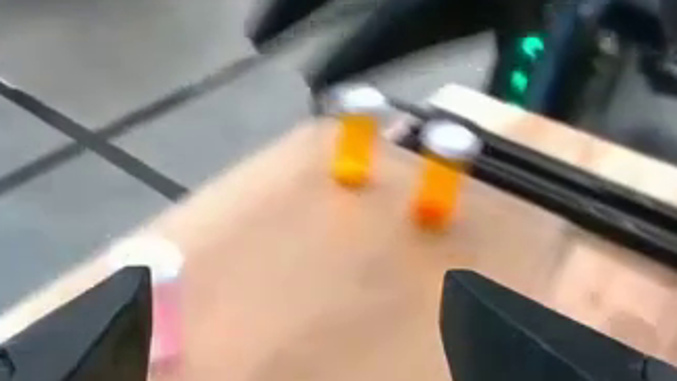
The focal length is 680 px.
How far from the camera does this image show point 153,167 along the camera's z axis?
6.722 feet

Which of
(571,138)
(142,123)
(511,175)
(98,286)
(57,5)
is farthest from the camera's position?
(57,5)

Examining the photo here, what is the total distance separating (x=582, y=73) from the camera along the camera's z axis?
218.6 centimetres

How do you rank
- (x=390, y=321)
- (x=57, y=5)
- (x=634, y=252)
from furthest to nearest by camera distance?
(x=57, y=5)
(x=634, y=252)
(x=390, y=321)

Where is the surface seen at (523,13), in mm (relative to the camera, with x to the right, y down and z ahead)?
(67, -65, 258)

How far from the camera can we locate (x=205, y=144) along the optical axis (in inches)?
86.26

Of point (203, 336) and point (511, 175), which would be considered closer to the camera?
point (203, 336)

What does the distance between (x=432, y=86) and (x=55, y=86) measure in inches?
56.97

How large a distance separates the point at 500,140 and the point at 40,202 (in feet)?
4.911

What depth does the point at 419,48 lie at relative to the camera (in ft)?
0.770

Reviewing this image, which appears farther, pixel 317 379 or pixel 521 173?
pixel 521 173

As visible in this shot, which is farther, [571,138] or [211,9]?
[211,9]

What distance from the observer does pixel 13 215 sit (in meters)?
1.797

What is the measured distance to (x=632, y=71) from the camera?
2.659 meters

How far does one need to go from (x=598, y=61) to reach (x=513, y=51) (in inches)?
17.93

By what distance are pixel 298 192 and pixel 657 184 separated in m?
0.484

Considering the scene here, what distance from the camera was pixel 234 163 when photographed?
2.122 m

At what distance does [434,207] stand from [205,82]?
7.266 feet

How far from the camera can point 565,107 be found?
211.1 centimetres

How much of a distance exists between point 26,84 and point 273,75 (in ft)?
3.061

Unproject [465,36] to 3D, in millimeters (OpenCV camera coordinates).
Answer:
(44, -55, 246)

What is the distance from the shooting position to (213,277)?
36.3 cm

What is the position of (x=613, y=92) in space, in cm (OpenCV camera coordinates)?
(96.4, -35.0, 253.9)
